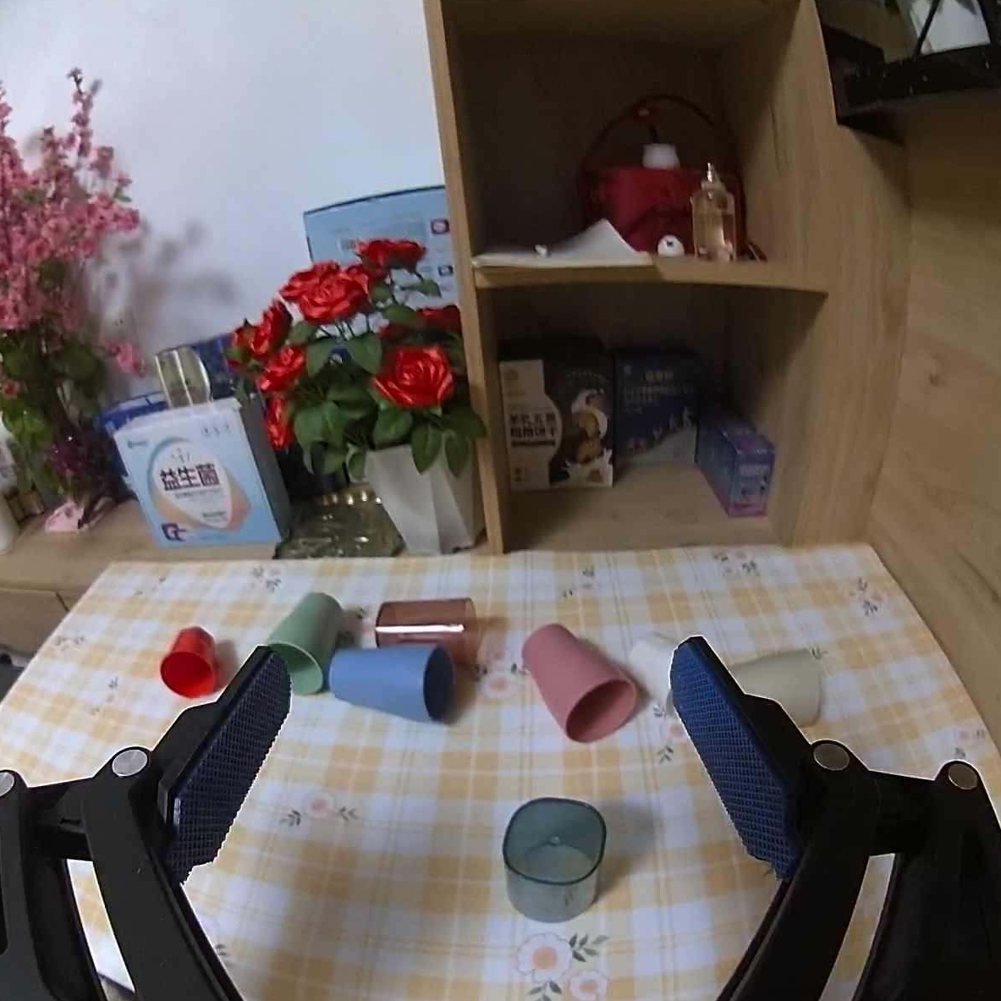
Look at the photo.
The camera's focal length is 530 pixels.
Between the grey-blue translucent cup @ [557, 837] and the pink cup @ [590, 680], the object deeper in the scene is the pink cup.
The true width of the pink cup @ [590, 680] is 6 centimetres.
